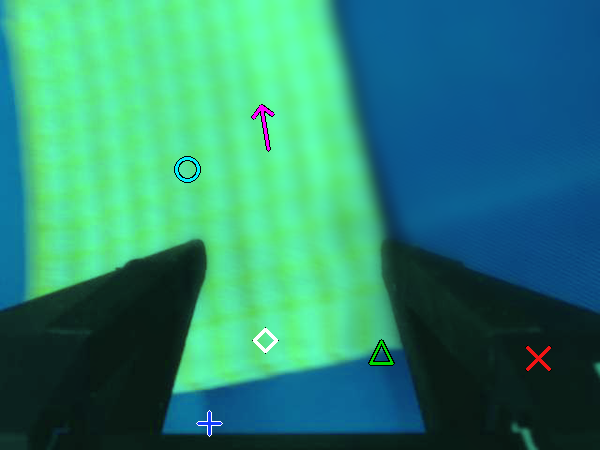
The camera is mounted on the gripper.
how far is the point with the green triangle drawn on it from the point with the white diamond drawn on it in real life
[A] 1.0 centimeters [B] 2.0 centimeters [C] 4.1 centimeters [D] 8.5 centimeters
C
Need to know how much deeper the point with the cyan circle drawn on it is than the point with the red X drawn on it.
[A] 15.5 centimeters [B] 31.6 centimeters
A
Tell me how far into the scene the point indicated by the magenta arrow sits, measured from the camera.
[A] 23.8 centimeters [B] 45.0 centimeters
A
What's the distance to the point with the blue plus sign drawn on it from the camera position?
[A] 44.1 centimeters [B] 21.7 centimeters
B
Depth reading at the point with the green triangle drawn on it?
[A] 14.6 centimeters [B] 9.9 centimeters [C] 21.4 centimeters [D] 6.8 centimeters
C
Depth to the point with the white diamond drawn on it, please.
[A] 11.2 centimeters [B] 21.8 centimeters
B
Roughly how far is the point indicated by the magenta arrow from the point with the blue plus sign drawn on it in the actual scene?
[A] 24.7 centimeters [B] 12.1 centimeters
B
